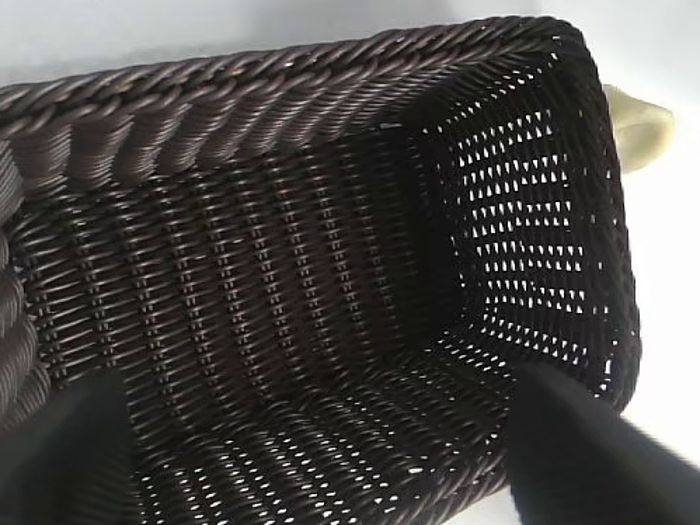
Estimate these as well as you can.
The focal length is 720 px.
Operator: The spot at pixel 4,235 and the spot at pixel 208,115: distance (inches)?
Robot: 4.0in.
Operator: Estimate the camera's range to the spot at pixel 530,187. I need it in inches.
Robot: 13.9in.
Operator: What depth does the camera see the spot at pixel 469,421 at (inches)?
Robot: 12.9in.
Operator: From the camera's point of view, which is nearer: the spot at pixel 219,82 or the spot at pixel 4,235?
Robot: The spot at pixel 219,82.
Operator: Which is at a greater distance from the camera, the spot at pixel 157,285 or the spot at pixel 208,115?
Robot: The spot at pixel 157,285.
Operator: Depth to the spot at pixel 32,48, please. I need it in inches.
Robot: 12.4in.
